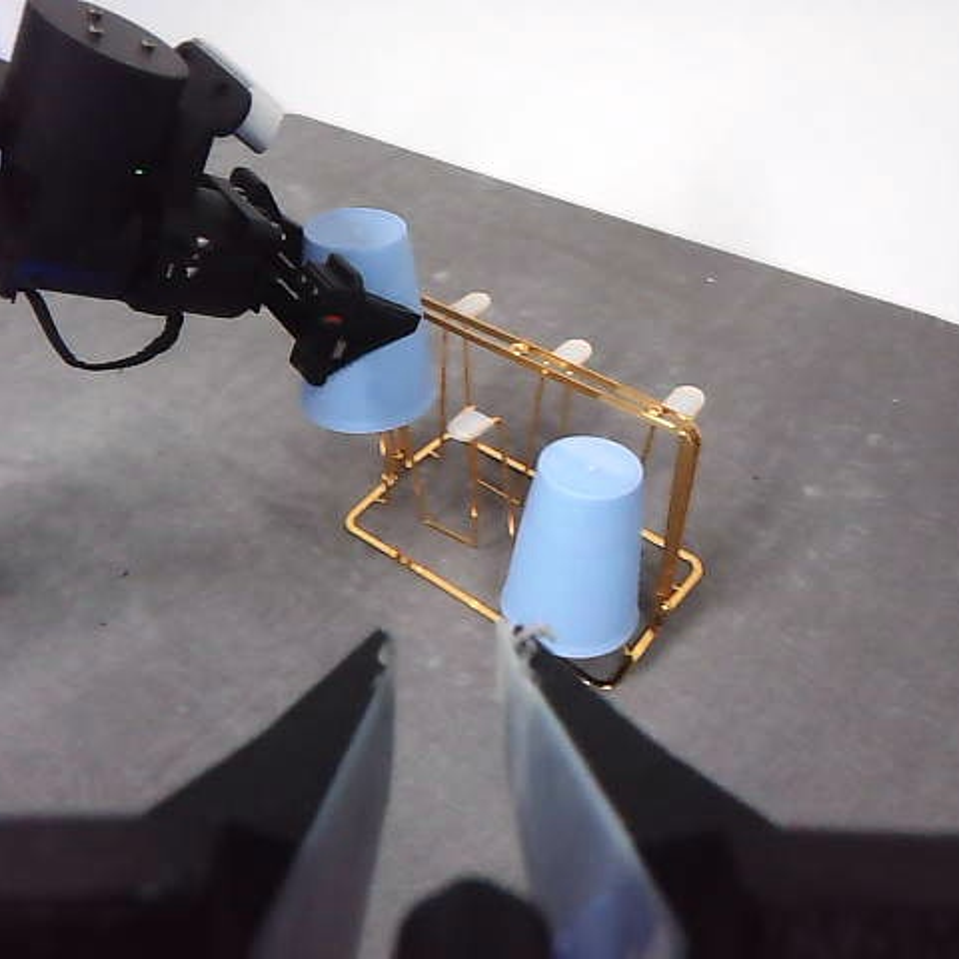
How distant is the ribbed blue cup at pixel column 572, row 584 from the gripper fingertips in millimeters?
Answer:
363
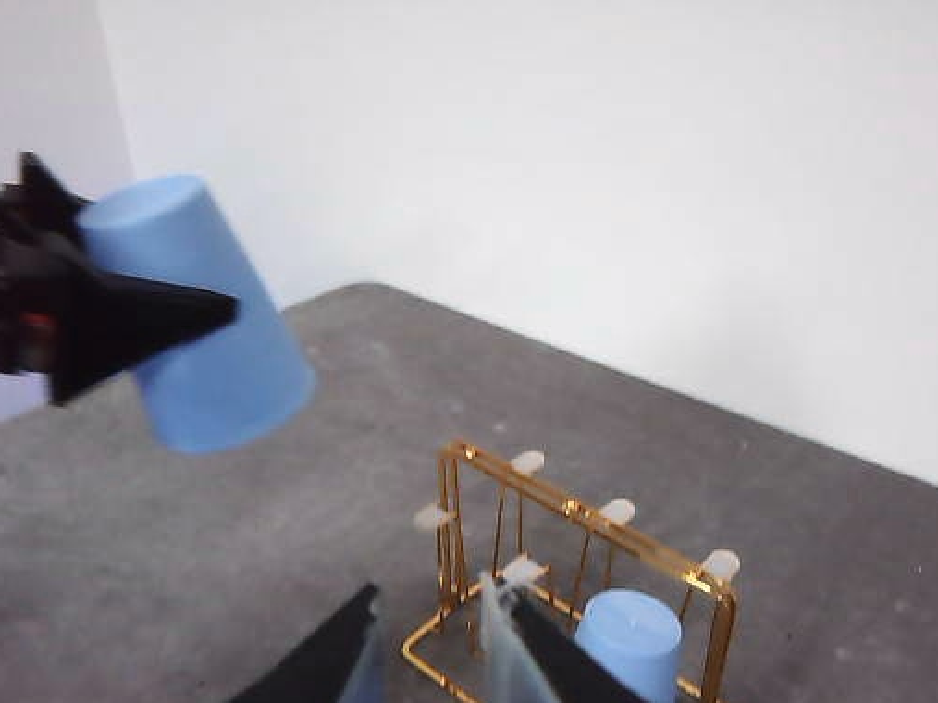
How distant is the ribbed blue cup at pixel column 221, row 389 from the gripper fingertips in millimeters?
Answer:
303
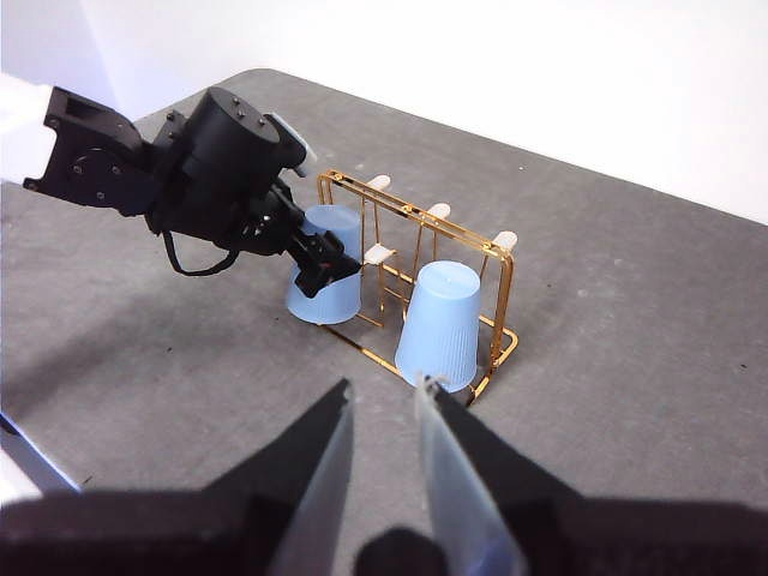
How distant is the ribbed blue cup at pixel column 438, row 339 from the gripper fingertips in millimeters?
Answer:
355
